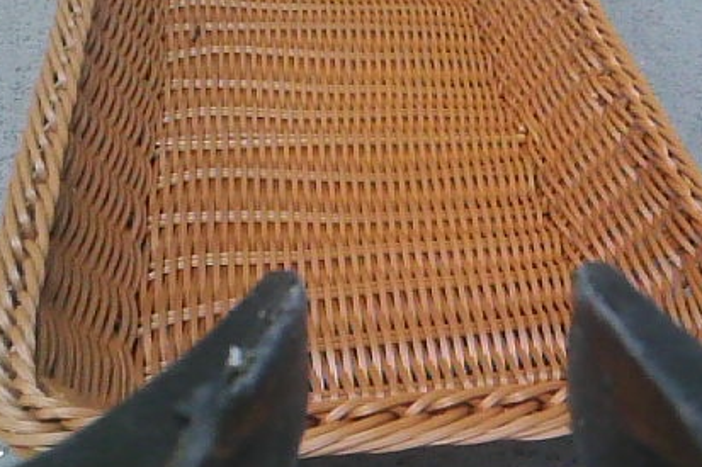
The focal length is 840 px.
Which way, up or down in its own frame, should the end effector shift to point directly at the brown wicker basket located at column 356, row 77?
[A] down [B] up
A
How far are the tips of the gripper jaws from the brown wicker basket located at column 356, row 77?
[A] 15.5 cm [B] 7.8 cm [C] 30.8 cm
C
